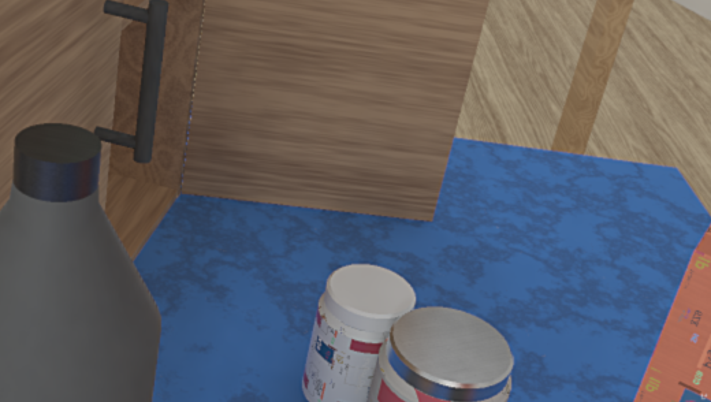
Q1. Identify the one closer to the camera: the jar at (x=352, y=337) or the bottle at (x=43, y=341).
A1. bottle

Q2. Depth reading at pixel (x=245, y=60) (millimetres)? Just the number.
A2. 903

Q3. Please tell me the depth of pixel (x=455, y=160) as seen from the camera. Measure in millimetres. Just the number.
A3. 1132

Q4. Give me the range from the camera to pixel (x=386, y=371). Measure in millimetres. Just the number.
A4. 663

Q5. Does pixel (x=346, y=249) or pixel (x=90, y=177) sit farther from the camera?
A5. pixel (x=346, y=249)

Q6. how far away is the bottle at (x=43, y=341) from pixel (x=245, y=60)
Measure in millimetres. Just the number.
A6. 548

